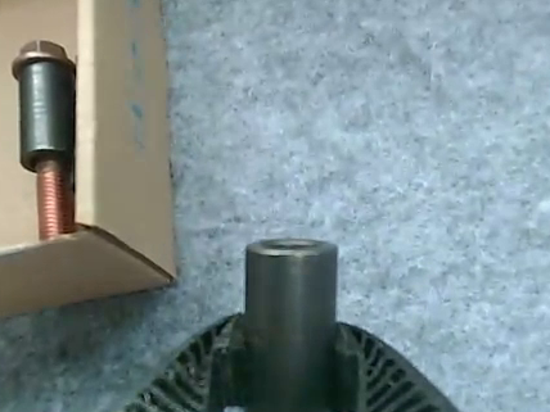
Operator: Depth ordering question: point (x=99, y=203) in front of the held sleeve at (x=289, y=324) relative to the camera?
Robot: No.
